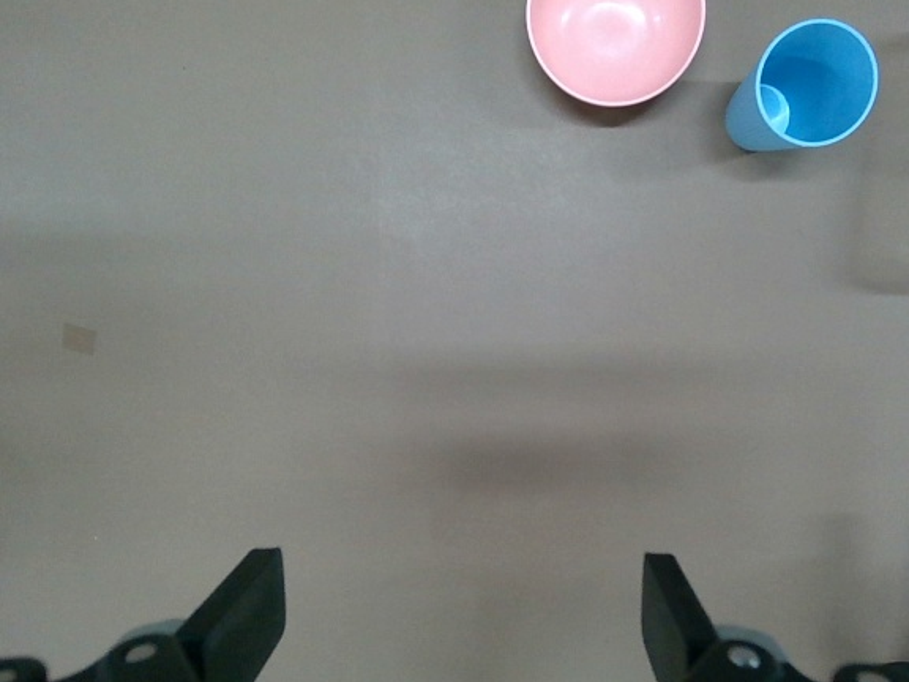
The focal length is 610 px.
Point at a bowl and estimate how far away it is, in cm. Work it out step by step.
Location: (616, 29)
Opposite edges: (529, 34), (701, 34)
Size in pixels = 701 - 529 = 172 px
True size ≈ 13.2 cm
Depth = focal length · true size / size in pixels = 610 · 13.2 / 172 = 46.8 cm
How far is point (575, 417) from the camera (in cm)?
56.0
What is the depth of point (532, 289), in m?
0.545
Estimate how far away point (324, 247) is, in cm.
54.2
